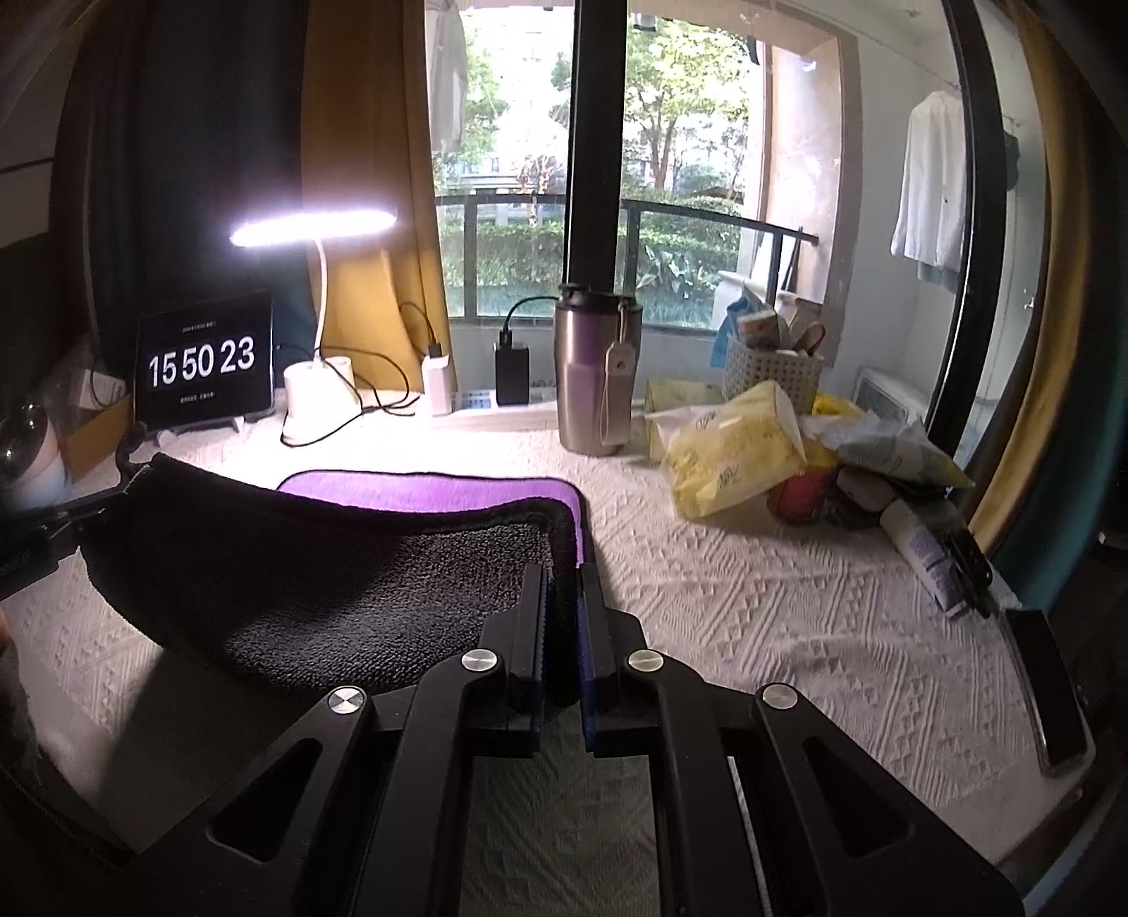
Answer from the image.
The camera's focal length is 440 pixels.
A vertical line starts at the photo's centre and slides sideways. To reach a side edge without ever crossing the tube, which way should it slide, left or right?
left
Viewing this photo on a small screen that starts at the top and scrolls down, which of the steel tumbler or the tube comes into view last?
the tube
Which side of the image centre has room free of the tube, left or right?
left
